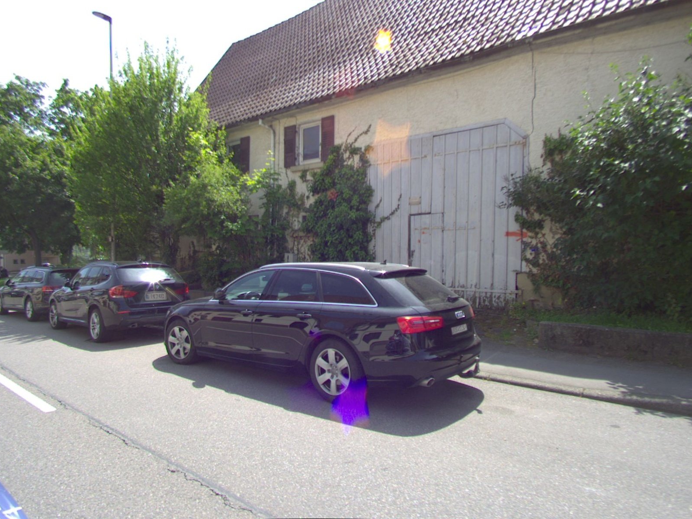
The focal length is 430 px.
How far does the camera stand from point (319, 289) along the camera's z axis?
4.79 m

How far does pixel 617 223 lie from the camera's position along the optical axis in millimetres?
6352

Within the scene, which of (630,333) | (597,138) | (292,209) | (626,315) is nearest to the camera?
(630,333)

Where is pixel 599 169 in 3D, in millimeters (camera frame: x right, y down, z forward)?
(3692, -1282, 6561)

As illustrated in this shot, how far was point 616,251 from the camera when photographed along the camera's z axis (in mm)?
6497

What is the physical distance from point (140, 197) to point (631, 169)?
12651mm

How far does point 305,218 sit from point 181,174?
4.54 meters

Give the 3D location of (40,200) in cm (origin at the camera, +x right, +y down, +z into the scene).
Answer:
(-2075, -388, 2798)

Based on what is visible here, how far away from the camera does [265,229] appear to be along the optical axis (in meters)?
12.9

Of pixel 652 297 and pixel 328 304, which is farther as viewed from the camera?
pixel 652 297

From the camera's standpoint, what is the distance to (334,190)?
440 inches

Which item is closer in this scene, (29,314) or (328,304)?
(328,304)

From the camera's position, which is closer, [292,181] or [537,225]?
[537,225]

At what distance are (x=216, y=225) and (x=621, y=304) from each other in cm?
842

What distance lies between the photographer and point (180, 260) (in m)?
15.2

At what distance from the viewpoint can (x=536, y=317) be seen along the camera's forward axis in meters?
8.06

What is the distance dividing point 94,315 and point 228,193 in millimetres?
4474

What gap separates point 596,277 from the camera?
736 cm

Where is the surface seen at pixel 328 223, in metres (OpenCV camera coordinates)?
(-0.45, -0.89, 11.01)

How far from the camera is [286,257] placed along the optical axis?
39.6 feet

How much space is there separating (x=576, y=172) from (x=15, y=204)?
3324 centimetres

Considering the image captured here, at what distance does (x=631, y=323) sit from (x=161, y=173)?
1409 centimetres

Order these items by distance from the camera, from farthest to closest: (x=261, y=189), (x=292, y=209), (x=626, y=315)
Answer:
(x=292, y=209) → (x=261, y=189) → (x=626, y=315)
